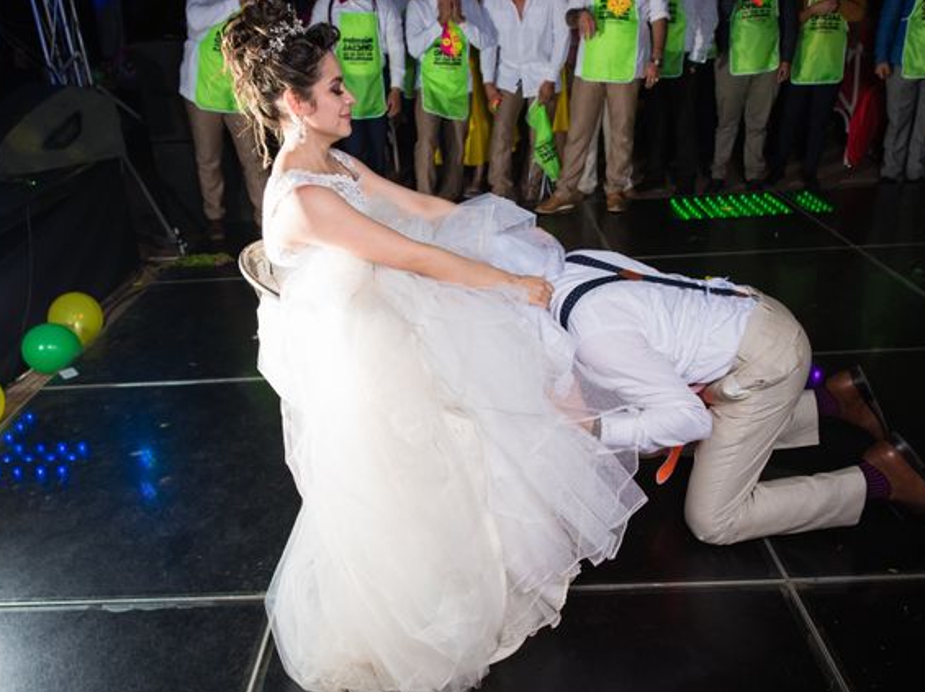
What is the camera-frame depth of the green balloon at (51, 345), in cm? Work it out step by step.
Edge pixels: (20, 348), (83, 348)
Physical span across the view ≈ 29.8 cm
Apparent span = 83 − 20 = 63 px
Focal length ≈ 790 px
Distance = focal length × physical span ÷ apparent span = 790 × 29.8 ÷ 63 = 373.7 cm
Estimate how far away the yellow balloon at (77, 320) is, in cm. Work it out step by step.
Edge pixels: (54, 299), (102, 331)
Physical span across the view ≈ 30.1 cm
Apparent span = √((102 − 54)² + (331 − 299)²) = 58 px
Distance = focal length × physical span ÷ apparent span = 790 × 30.1 ÷ 58 = 410.0 cm
